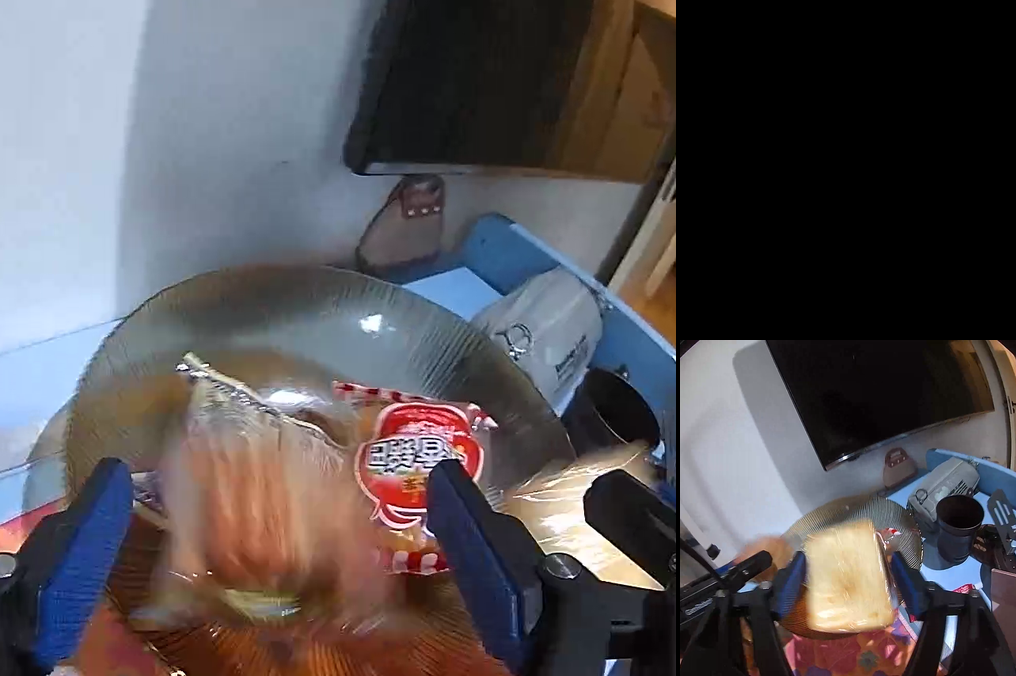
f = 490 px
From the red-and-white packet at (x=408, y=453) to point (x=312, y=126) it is 9.5 inches.
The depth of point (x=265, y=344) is 11.7 inches.
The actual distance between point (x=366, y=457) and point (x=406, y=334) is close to 3.9 inches.
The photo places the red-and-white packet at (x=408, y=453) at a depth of 10.0 inches.
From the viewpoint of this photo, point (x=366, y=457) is 10.0 inches away.
